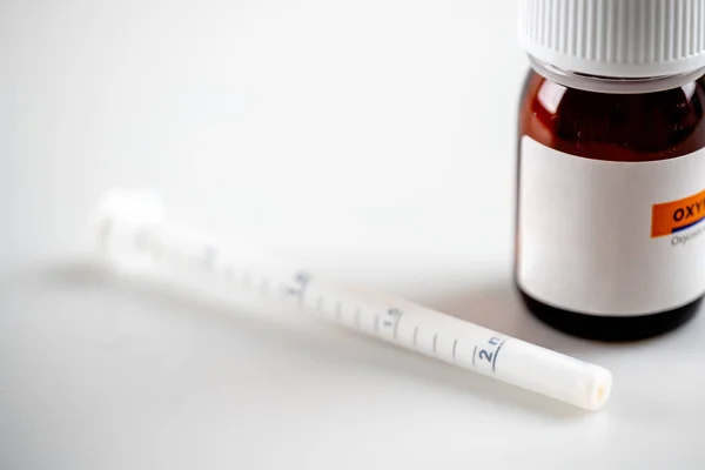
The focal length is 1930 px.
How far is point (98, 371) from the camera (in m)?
0.288
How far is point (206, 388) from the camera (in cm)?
28.3
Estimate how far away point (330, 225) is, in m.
0.322
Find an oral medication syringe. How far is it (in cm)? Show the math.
Location: (333, 302)
Edges: (93, 221), (608, 394)
Span in pixels = √((608 - 93)² + (394 - 221)²) = 543 px
Physical span ≈ 8.3 cm
Depth = focal length · physical span / span in pixels = 1930 · 8.3 / 543 = 29.5 cm
